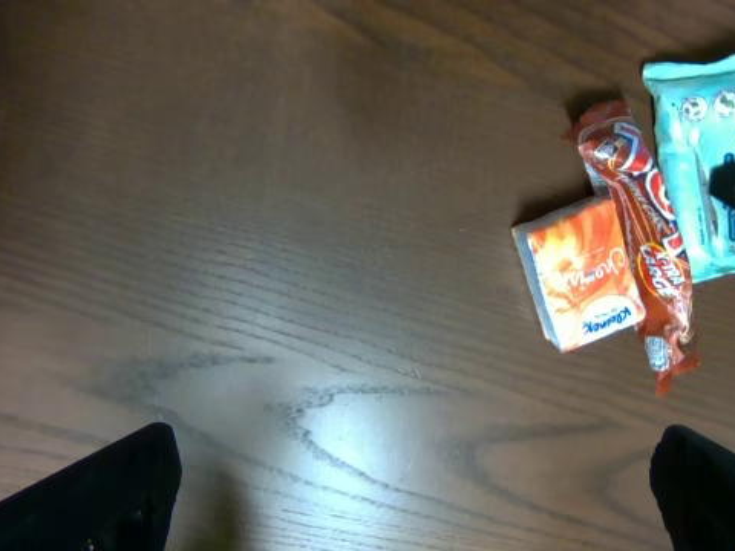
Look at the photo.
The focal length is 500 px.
**which direction should the robot hand go, and how much, to face the teal pack at [732, 100] straight on
Roughly is fine. Answer in a sentence.**
Correction is 17 centimetres right and 4 centimetres up.

**Can you tell me the distance from the gripper's fingers to the orange box at [571, 242]? Roughly is fine. Answer in a sentence.**
Distance is 19 centimetres.

**How far forward along the gripper's pointing direction does the teal pack at [732, 100] sit relative to the gripper's fingertips? Roughly is fine. Answer in a sentence.**
It's 20 centimetres.

